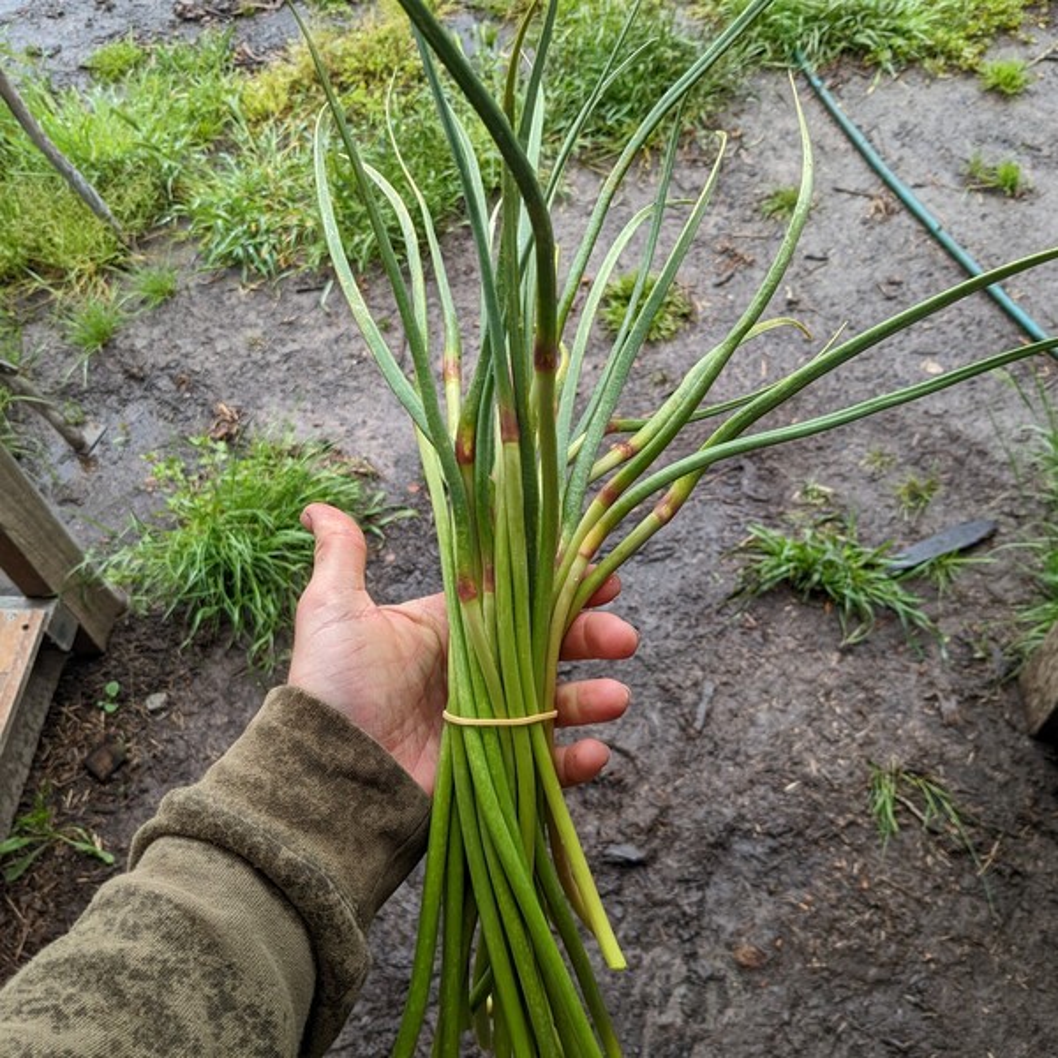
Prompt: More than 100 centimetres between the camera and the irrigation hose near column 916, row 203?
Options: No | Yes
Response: Yes

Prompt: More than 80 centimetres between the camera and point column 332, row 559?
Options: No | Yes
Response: Yes

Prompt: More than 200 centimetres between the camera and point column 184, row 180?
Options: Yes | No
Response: Yes

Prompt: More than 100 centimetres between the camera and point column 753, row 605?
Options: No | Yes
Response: Yes

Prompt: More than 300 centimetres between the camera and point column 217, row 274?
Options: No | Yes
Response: No

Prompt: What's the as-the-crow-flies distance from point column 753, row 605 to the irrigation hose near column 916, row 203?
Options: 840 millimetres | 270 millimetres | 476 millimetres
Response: 840 millimetres

